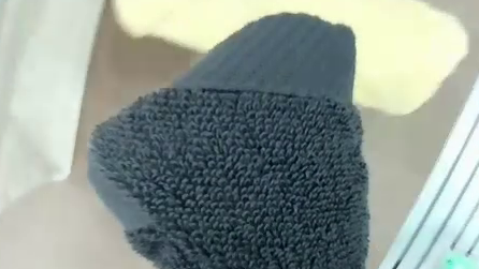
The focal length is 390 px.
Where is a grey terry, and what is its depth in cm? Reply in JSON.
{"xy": [256, 210], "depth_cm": 8.7}
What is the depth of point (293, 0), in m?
0.215
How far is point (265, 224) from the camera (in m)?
0.087
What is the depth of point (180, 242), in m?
0.085
